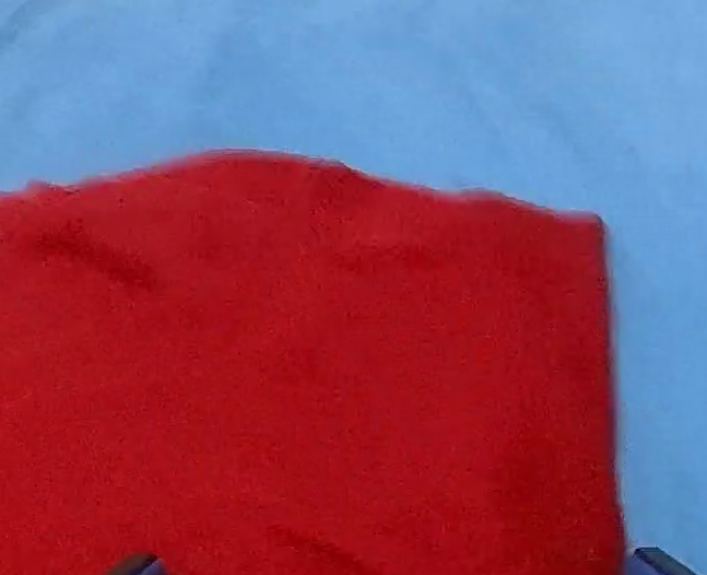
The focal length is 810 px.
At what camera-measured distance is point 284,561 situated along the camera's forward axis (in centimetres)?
13.3

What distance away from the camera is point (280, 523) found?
0.458 feet

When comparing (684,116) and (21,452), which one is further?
(684,116)

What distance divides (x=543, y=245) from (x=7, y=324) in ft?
0.52

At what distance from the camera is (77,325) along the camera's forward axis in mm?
223

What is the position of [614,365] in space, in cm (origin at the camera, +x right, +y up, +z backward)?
(5.9, -1.7, -17.6)

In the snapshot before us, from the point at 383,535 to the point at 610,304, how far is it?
0.296 ft

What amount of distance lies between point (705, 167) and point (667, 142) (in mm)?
20

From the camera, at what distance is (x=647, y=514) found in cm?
13.8

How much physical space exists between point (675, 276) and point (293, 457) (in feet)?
0.36

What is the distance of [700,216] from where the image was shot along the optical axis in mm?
219

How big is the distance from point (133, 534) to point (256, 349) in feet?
0.21

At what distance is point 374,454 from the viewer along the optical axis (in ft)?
0.52

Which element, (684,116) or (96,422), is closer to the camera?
(96,422)

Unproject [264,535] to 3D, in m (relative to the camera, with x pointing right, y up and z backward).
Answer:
(-0.016, -0.044, -0.138)

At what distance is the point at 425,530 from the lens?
0.460 ft

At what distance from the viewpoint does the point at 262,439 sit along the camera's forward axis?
0.554ft

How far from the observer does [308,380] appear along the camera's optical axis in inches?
7.27

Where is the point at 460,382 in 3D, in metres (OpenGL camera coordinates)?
(0.024, -0.021, -0.176)

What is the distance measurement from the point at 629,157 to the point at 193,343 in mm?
151
